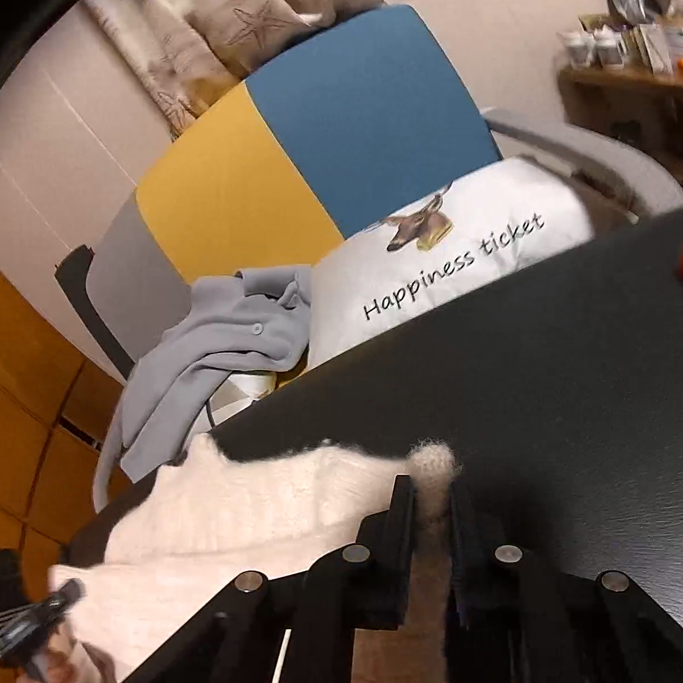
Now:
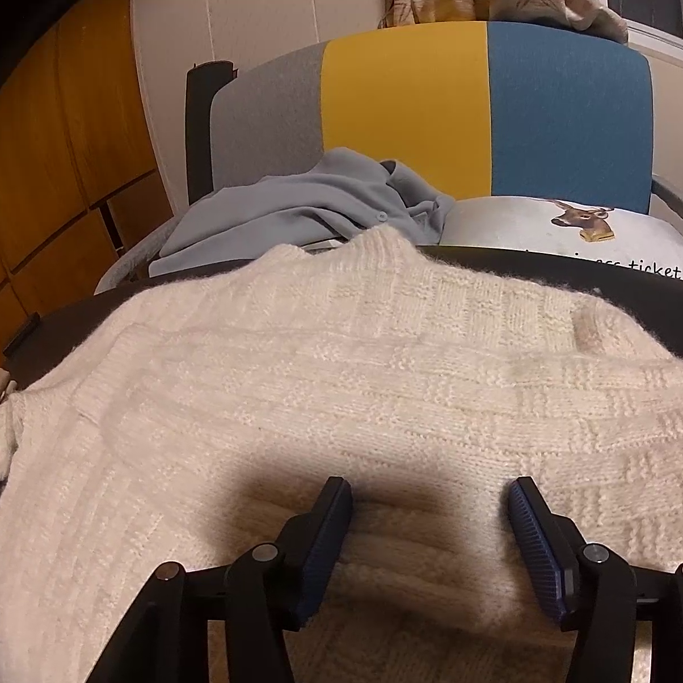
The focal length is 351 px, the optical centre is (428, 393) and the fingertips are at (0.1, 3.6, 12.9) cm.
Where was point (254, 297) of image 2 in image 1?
[161, 524]
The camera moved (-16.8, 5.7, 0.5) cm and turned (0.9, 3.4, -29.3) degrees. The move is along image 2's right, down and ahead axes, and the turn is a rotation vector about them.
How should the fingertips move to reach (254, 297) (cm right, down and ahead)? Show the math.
Same point in image 1: (161, 524)
Lens distortion: too large to triangulate
Depth ≈ 20.4 cm
Right of the camera ≈ -11.4 cm
Down from the camera ≈ -6.3 cm
From the fingertips = (right, down, depth) − fingertips = (-11.4, -6.3, 20.4) − (0.1, 3.6, 12.9) = (-11.5, -9.9, 7.5) cm
Between the fingers? no
